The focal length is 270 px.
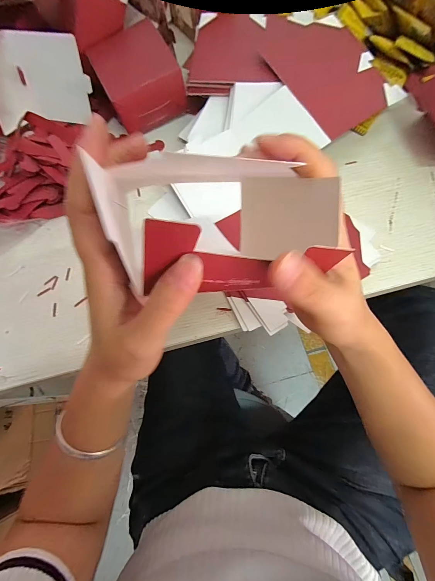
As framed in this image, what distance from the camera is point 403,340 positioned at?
329mm

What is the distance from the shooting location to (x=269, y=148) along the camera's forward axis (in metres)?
0.13

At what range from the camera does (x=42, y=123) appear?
37.7 cm

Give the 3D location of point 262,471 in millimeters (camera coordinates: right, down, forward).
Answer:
(57, 230, 342)

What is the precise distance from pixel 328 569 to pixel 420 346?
0.822ft

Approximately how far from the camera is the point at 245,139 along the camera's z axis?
0.36 m

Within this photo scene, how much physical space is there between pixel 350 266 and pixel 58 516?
285 millimetres

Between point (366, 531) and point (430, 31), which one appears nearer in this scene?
point (366, 531)

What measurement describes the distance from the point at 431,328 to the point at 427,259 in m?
0.08

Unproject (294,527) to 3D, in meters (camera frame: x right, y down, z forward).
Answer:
(0.080, 0.244, 0.277)

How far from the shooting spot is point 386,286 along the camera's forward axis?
312mm

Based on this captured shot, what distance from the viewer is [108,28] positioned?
0.37m

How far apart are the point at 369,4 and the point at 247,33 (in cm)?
22.0

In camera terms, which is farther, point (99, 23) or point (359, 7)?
point (359, 7)

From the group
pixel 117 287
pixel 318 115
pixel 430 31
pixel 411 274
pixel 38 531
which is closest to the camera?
pixel 117 287

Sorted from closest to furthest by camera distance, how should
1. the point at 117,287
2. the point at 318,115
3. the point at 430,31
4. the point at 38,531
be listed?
the point at 117,287 → the point at 38,531 → the point at 318,115 → the point at 430,31

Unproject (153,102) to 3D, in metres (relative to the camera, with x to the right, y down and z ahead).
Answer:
(-0.086, -0.255, 0.365)

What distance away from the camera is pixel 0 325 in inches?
12.86

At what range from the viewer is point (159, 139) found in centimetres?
40.4

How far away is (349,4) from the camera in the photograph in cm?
43.7

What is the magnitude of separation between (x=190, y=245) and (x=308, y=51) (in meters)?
0.43

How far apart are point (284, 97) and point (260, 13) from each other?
0.583ft

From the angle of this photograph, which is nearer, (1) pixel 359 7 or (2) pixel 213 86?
(2) pixel 213 86
